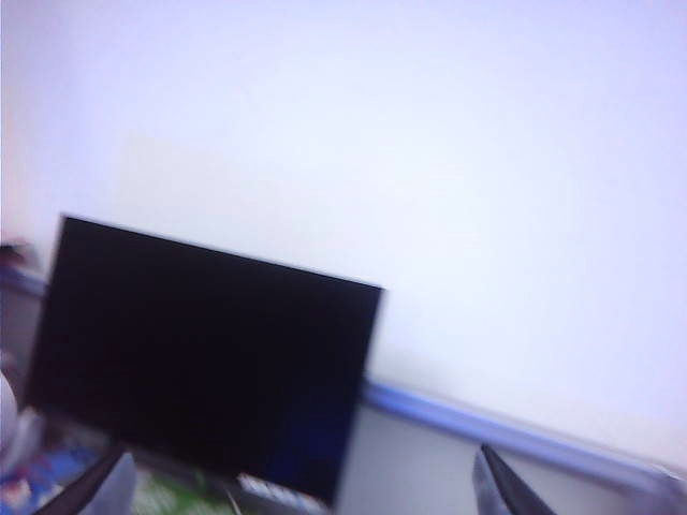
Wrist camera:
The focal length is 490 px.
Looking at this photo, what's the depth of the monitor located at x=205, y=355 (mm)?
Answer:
It's about 708 mm away.
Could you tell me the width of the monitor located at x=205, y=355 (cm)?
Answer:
31.4 cm, roughly.
